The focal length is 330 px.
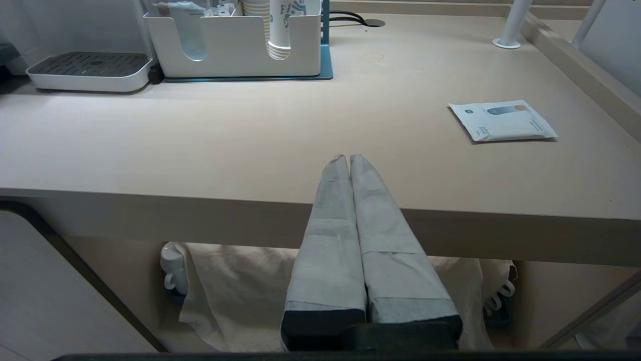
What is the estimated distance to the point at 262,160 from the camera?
41.8 centimetres

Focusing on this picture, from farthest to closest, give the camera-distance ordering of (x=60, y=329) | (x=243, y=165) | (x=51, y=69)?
1. (x=60, y=329)
2. (x=51, y=69)
3. (x=243, y=165)

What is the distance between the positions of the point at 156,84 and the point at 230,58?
13.8 cm

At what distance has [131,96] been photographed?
0.536 metres

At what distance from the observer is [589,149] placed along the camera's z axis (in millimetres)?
434

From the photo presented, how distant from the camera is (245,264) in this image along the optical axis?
705mm

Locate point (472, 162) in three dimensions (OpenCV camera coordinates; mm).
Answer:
(196, -29, 415)

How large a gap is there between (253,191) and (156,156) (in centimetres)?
15.1

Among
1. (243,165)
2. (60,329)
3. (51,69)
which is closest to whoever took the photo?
(243,165)

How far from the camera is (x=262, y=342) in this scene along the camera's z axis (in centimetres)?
73.4

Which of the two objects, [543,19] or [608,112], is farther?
[543,19]

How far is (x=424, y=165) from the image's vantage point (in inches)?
16.16

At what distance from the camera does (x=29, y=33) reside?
0.557m

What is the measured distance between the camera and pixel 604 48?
567 mm

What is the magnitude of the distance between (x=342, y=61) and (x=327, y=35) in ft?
0.274

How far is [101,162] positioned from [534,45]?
2.736 ft

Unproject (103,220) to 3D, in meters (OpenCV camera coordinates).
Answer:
(-0.284, 0.047, 0.427)

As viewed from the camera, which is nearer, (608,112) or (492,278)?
(608,112)

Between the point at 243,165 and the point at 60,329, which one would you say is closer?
the point at 243,165

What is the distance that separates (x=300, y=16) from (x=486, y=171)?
358 mm

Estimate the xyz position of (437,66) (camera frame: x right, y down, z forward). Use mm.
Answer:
(225, -225, 618)

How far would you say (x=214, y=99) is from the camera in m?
0.530

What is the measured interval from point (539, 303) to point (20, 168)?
2.888 feet
